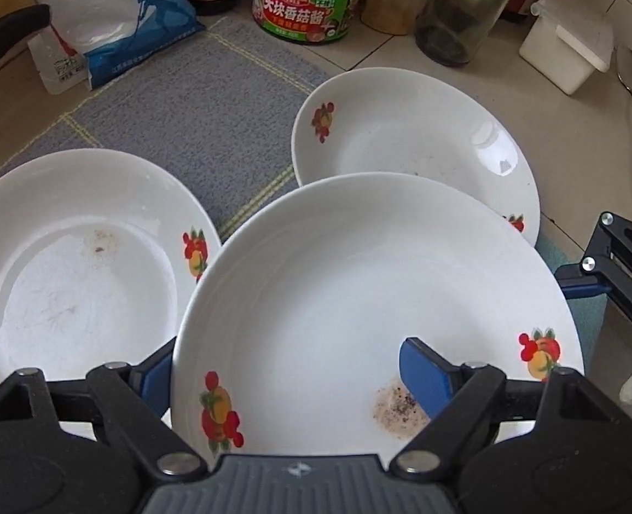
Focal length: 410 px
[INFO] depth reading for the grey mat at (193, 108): 27.8 cm.
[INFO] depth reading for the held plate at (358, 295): 16.7 cm.
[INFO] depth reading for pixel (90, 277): 21.0 cm.
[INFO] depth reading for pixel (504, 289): 17.7 cm.
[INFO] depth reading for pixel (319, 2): 29.2 cm.
